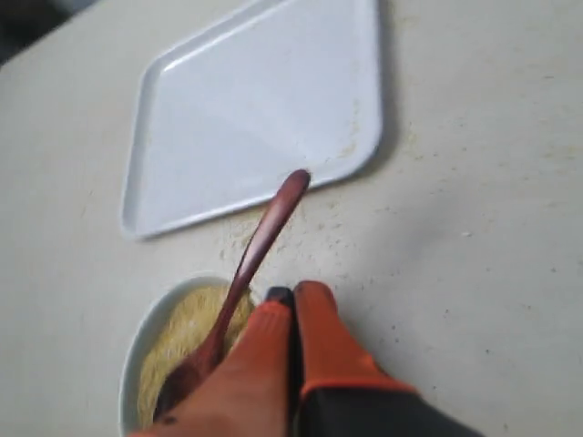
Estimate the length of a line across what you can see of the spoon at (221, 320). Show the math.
Actual size ≈ 16.7 cm
Endpoints: (169, 410), (309, 173)
Size in the image = √((309 - 169)² + (410 - 173)²) = 275 px
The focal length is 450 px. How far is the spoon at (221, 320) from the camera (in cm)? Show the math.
Depth = focal length · actual size / size in the image = 450 · 16.7 / 275 = 27.3 cm
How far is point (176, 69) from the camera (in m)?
0.46
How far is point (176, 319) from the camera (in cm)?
29.3
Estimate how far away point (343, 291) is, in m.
0.28
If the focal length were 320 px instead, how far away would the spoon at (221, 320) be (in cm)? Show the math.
Depth = focal length · actual size / size in the image = 320 · 16.7 / 275 = 19.4 cm
